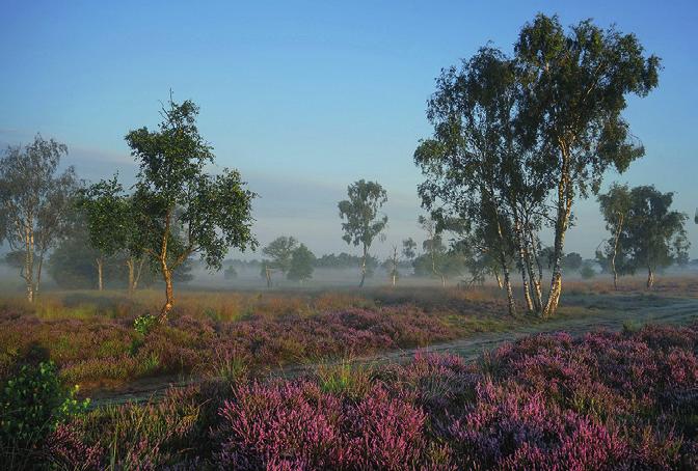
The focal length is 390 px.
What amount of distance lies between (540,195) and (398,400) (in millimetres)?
26379

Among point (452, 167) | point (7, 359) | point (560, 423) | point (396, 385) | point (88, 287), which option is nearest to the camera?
point (560, 423)

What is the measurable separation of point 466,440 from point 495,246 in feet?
93.3

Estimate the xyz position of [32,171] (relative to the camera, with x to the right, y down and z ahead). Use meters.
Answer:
(-29.44, -5.95, 36.22)

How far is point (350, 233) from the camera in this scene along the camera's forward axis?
79750mm

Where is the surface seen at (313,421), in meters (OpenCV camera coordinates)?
(-0.39, 2.01, 4.20)

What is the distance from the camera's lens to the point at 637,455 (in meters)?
3.74

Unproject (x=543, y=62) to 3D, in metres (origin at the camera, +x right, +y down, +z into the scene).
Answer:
(12.82, -11.39, 25.62)

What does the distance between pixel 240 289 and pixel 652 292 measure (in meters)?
66.2

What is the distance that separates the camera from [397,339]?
56.5ft

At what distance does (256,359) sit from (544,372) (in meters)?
9.26

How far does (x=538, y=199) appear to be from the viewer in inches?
1093

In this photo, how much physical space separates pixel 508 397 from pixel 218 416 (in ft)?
13.1

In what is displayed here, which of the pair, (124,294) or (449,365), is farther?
(124,294)

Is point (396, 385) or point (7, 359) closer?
point (396, 385)

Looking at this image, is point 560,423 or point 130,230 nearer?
point 560,423

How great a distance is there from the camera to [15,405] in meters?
4.31

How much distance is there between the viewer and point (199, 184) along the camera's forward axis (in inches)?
711

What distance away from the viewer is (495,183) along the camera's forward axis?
28906 mm

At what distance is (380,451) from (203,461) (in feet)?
6.36

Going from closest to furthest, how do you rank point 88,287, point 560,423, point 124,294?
point 560,423
point 124,294
point 88,287

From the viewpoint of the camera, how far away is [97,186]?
648 inches

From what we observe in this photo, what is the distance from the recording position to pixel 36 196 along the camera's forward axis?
3644cm
